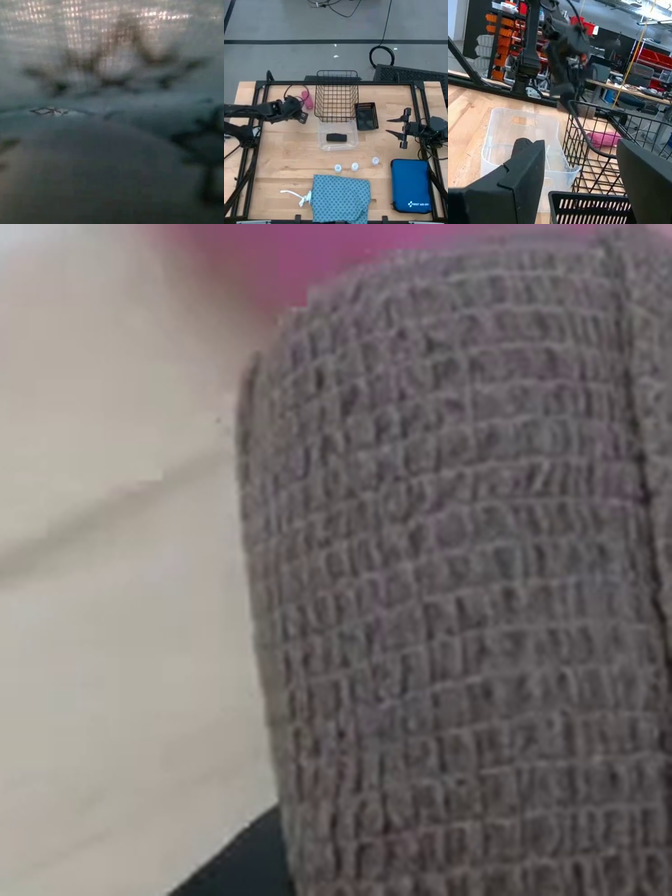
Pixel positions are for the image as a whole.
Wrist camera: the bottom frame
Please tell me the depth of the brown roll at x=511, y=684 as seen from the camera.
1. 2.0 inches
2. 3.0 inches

2.

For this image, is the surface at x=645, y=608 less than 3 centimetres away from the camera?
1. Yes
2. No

2.

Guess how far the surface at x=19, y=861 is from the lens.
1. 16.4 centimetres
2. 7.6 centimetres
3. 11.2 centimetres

1.

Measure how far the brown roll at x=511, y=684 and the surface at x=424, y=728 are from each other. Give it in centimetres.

0.6 centimetres

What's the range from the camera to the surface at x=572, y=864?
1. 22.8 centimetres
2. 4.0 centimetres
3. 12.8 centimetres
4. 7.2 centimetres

4.

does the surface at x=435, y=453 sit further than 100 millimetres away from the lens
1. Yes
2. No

2.

